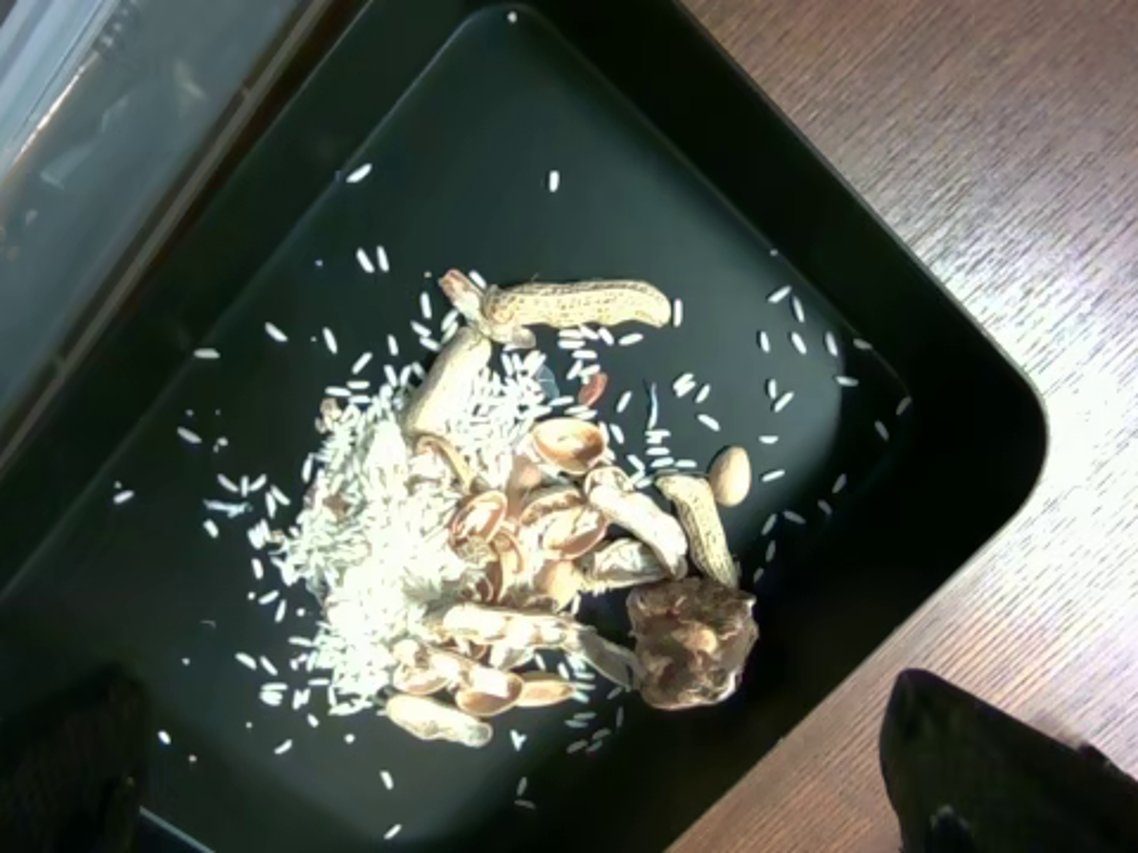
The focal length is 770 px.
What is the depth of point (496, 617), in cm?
21.1
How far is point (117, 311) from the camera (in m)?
0.189
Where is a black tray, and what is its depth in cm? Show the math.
Position in the image: (475, 95)
Opposite edges: (130, 306), (728, 785)
Span in pixels = sqrt((728 - 130)^2 + (785 - 306)^2) = 766 px
Actual span ≈ 19.5 cm
Distance from the camera = focal length * actual span / span in pixels = 770 * 19.5 / 766 = 19.6 cm
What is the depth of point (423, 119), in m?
0.196
